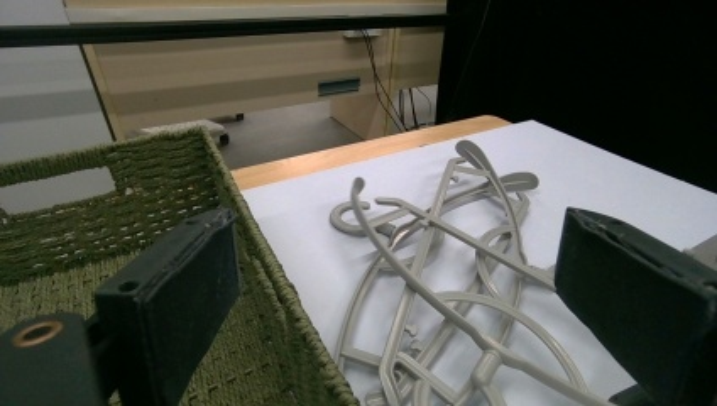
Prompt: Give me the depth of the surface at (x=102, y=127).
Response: 1206 millimeters

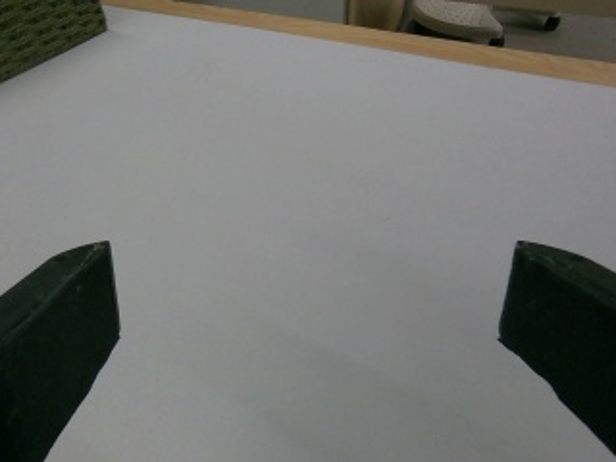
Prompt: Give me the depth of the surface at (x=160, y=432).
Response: 171 millimeters

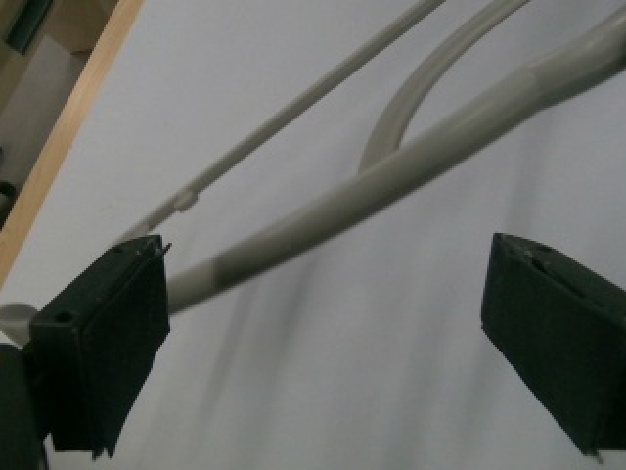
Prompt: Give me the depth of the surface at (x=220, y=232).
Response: 268 millimeters

